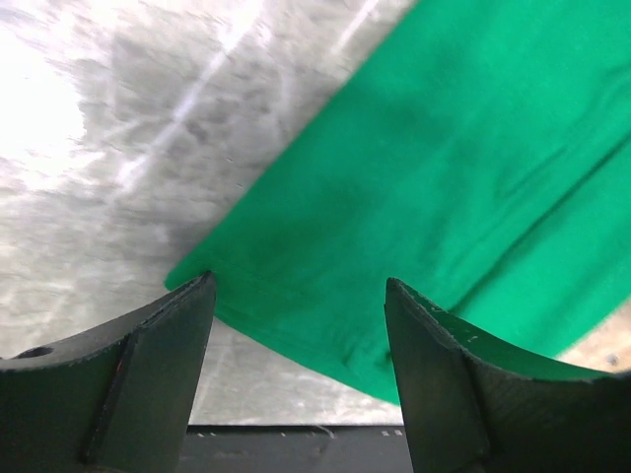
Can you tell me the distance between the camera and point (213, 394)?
19.1 cm

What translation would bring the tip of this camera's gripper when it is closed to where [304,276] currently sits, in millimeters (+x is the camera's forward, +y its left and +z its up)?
(22, -2, 1)

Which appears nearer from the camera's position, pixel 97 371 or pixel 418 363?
pixel 97 371

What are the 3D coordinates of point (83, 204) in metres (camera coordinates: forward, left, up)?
(0.131, 0.079, 0.012)

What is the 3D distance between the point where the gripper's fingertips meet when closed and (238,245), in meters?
0.029

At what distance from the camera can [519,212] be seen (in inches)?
7.37

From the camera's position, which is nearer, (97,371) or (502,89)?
(97,371)

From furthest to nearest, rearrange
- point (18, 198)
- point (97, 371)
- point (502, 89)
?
1. point (502, 89)
2. point (18, 198)
3. point (97, 371)

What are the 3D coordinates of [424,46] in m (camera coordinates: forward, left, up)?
(0.140, -0.040, 0.070)

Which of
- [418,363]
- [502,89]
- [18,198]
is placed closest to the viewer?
[418,363]

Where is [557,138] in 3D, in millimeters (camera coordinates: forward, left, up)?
(178, -113, 47)

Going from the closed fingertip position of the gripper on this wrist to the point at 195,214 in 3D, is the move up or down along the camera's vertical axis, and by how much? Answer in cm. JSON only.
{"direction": "up", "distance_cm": 2.7}

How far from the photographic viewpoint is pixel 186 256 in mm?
152

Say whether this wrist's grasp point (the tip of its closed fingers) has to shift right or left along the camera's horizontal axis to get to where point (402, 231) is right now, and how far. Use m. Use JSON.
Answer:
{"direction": "right", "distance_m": 0.045}

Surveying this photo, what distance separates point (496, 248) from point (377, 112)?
9.9 cm

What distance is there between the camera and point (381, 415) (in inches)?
9.58

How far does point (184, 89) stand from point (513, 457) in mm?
128

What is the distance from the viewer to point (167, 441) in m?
0.105

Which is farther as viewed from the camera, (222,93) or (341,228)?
(341,228)

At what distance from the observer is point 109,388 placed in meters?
0.076

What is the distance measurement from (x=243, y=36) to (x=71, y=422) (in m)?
0.113

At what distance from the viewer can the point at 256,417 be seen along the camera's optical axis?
208 millimetres

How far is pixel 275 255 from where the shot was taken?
6.36 inches

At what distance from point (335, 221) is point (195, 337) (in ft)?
0.229

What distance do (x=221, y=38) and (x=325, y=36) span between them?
0.035 meters

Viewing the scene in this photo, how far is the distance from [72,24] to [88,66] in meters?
0.011

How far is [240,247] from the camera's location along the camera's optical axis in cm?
15.6
